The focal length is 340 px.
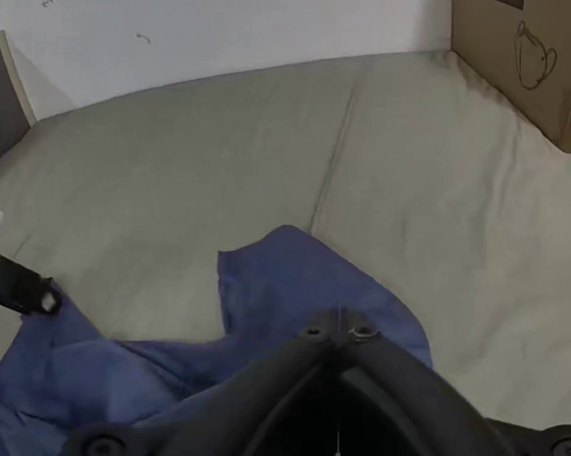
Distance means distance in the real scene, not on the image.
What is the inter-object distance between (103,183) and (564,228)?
0.721 meters

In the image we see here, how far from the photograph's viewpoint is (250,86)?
803mm

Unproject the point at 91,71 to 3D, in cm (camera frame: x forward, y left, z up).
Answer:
(95.8, 67.2, 48.1)

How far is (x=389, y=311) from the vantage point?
29.7cm

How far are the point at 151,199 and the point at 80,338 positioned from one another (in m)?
0.245

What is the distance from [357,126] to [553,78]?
0.355 m

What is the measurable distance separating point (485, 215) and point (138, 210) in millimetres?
481

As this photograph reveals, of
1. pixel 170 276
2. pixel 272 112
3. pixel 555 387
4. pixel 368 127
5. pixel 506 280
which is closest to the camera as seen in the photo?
pixel 555 387

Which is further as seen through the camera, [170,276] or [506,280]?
[170,276]

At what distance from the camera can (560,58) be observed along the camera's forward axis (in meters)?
0.364

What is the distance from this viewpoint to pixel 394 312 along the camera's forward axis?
296 mm

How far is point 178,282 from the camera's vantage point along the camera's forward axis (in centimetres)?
38.3

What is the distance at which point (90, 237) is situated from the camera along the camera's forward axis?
47.3cm

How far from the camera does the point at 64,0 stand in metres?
0.787

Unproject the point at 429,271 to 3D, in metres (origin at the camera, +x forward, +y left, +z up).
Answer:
(0.325, -0.143, -0.048)

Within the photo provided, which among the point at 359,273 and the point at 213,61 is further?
the point at 213,61

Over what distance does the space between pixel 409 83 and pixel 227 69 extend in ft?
1.804

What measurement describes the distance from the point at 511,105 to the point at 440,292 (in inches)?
18.78

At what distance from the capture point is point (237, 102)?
0.738 meters

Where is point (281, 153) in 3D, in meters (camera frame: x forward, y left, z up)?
(0.538, 0.007, 0.118)

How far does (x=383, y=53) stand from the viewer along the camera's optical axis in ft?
2.817

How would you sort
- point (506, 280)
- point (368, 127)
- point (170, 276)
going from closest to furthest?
point (506, 280)
point (170, 276)
point (368, 127)

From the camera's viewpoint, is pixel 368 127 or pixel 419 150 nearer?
pixel 419 150
